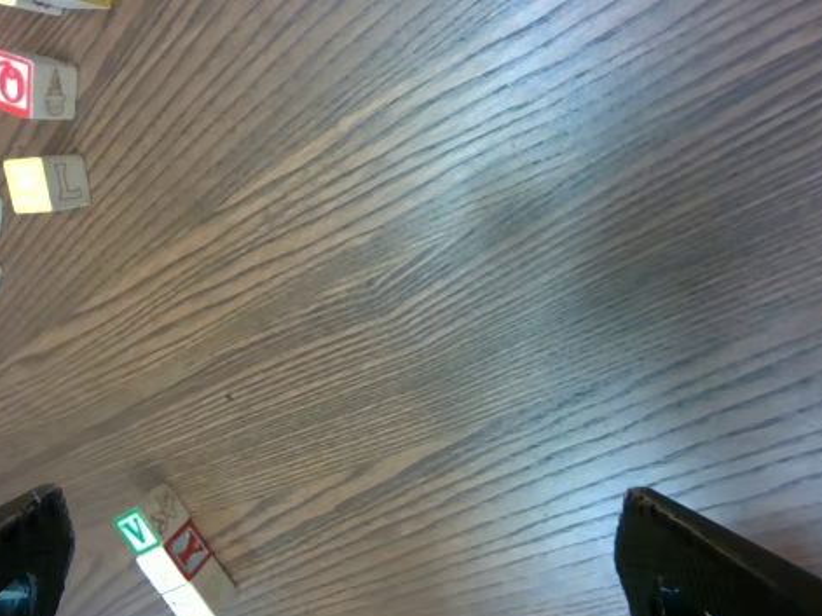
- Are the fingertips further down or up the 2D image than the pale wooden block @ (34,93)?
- The fingertips are further down in the 2D image.
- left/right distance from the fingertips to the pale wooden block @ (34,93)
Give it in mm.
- 164 mm to the left, more or less.
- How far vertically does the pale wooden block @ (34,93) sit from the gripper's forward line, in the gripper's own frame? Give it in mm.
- Offset is 53 mm up.
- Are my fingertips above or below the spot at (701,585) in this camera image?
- The fingertips appear above the spot at (701,585) in the camera image.
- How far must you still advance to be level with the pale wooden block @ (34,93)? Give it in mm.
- 245 mm in the pointing direction.
